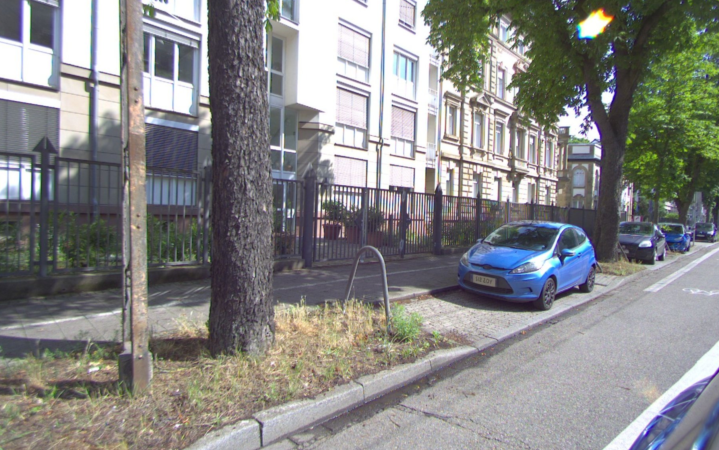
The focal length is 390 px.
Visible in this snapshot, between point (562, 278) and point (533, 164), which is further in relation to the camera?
point (533, 164)

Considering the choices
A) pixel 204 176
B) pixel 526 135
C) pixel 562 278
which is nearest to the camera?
pixel 562 278

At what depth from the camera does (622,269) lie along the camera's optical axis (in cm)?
1095

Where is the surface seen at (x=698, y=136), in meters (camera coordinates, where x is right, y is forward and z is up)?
(15.38, 18.13, 3.88)

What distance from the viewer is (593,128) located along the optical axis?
11626 mm

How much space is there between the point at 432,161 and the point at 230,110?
66.3 ft

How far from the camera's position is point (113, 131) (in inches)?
448

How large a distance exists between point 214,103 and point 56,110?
32.9 feet

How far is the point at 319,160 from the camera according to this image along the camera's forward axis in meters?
16.9

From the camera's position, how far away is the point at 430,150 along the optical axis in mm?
22530

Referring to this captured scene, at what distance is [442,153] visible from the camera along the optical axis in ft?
76.7

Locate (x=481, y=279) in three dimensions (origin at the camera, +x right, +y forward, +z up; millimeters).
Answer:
(2172, 7077, -931)

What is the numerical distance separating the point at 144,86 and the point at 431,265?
8604mm

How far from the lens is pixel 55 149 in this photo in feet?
34.5

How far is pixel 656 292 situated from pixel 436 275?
15.7ft

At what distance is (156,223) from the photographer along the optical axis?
7238mm

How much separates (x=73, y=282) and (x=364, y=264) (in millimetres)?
6072

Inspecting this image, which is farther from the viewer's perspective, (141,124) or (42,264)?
(42,264)

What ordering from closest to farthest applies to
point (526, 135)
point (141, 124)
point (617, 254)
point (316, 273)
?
point (141, 124), point (316, 273), point (617, 254), point (526, 135)

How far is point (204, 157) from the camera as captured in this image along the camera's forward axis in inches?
521

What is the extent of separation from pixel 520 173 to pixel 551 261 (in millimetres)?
26132

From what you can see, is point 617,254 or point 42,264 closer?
point 42,264

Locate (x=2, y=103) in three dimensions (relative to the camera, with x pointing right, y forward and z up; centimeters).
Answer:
(-896, 971, 292)
